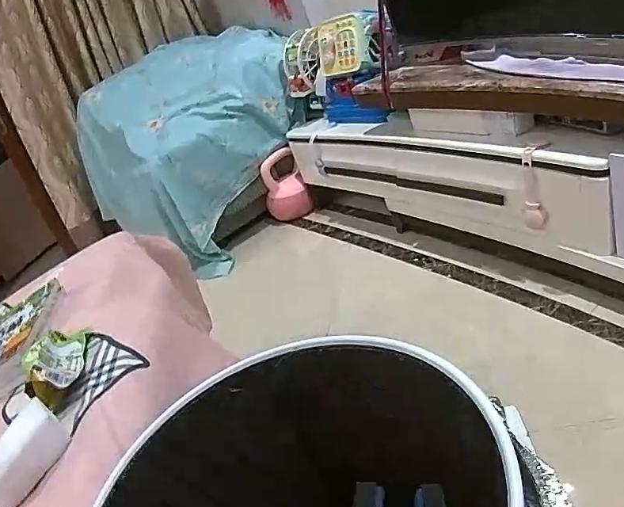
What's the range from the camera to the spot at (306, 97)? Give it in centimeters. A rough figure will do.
About 170 cm

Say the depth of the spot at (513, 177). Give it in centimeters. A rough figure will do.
About 93 cm

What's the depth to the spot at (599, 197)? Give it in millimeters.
About 778 mm

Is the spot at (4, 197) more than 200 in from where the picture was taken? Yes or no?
No

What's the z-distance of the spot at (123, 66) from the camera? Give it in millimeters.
About 2283 mm

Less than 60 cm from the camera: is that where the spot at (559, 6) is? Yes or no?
No

